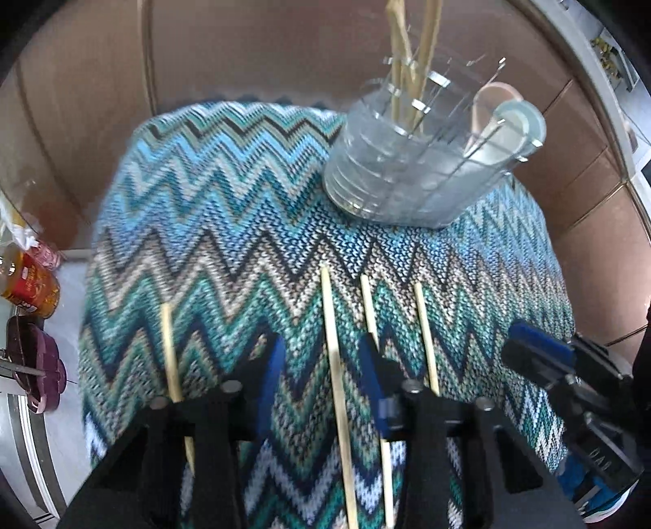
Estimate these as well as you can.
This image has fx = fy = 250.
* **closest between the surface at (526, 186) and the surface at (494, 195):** the surface at (494, 195)
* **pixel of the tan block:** no tan block in view
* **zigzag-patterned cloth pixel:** (228, 212)
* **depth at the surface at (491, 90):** 12.0 centimeters
